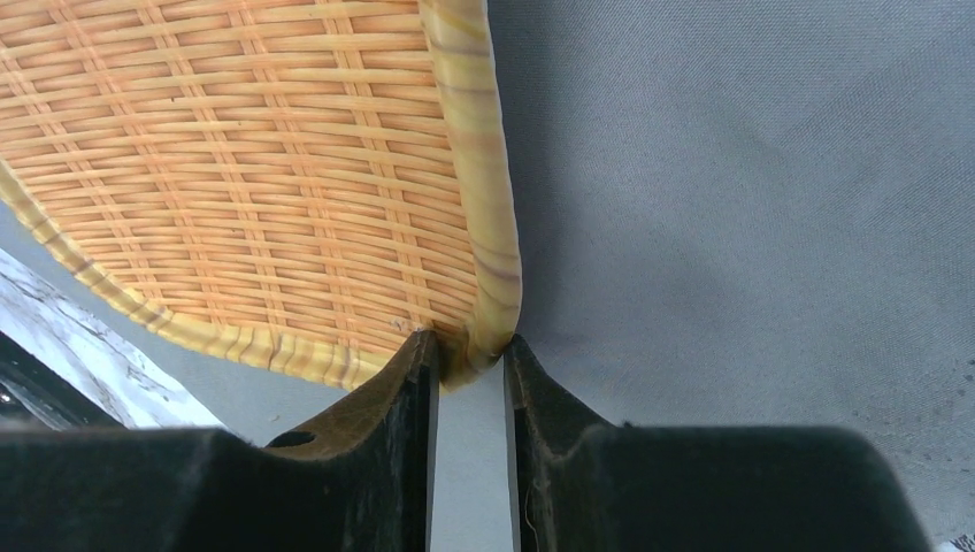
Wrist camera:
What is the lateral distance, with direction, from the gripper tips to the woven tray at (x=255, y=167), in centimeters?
Left by 6.4 centimeters.
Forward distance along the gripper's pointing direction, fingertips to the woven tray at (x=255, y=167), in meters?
About 0.037 meters.
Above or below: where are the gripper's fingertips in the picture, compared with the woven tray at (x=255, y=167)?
Below.
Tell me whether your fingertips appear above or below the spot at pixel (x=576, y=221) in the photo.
Below.
